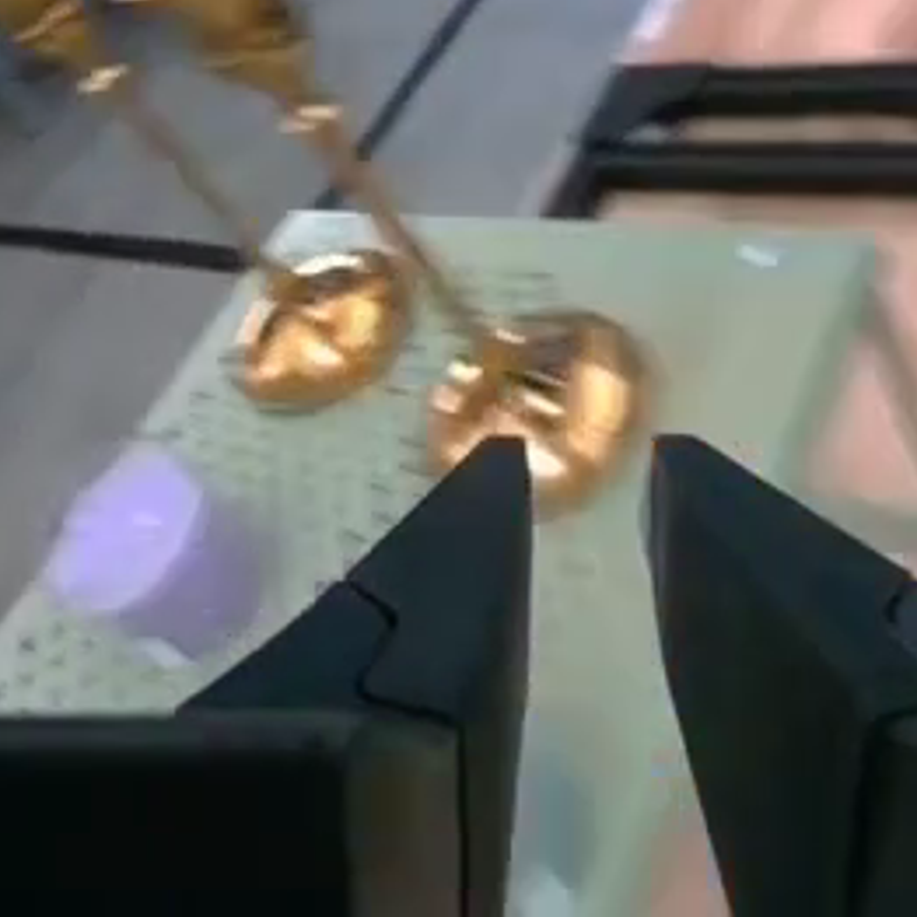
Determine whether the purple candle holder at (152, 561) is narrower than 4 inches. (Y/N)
Y
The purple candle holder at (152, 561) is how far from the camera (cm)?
30.3 centimetres
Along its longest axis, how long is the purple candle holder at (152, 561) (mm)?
60 millimetres
